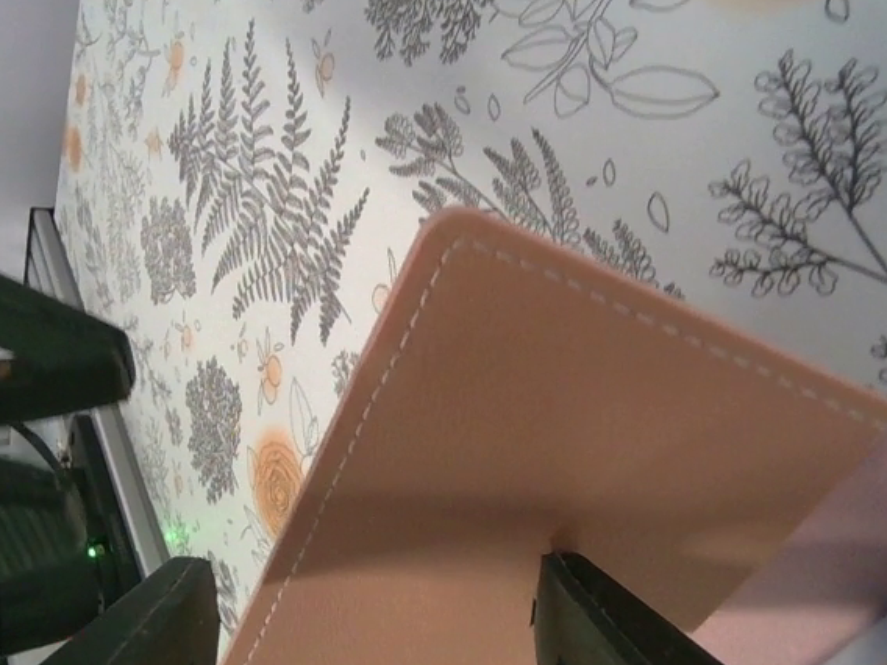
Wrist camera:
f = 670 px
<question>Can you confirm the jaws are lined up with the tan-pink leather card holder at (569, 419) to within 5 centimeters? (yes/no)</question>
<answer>yes</answer>
